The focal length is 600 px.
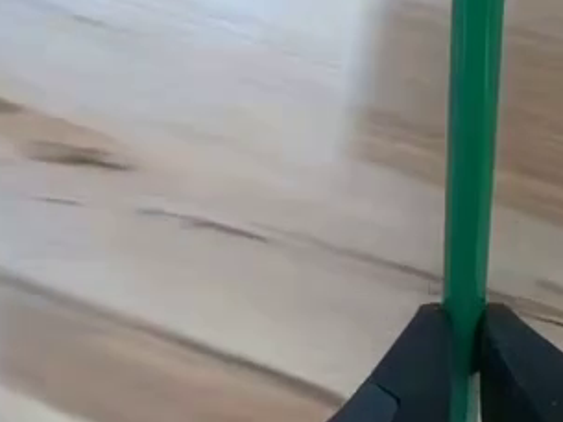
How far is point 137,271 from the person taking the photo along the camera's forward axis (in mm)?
159

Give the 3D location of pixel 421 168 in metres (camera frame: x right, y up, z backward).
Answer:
(0.028, 0.008, -0.116)

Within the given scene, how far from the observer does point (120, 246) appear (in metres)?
0.160

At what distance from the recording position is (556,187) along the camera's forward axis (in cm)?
10.3

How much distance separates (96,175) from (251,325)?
0.171 feet

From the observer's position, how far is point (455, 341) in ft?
0.293

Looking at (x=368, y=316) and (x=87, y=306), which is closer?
(x=368, y=316)

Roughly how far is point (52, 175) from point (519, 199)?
0.378 ft

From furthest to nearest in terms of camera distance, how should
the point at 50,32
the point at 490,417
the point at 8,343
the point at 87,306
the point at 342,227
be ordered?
the point at 8,343 → the point at 87,306 → the point at 50,32 → the point at 342,227 → the point at 490,417

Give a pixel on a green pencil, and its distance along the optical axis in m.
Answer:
(469,117), 0.088 m

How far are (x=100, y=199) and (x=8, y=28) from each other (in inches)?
1.75

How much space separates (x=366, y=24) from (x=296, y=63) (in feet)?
0.055

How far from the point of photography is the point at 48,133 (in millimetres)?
161

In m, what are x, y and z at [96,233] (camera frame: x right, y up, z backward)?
(-0.045, -0.006, -0.162)

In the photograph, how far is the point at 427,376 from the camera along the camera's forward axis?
0.073 m

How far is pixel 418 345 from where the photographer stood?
3.31 inches

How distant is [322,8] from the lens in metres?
0.117

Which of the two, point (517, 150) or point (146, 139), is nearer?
point (517, 150)
